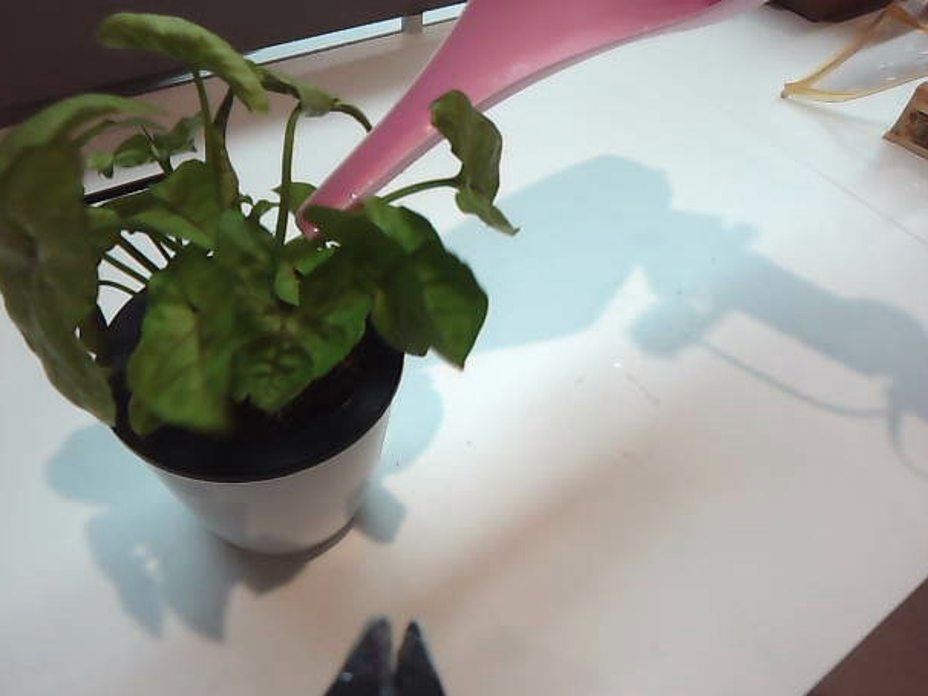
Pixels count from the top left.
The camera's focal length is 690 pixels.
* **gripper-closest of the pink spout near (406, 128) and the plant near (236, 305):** the plant
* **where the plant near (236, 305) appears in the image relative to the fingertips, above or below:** above
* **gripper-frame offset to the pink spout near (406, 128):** 18 mm to the left, 26 mm up, 242 mm forward
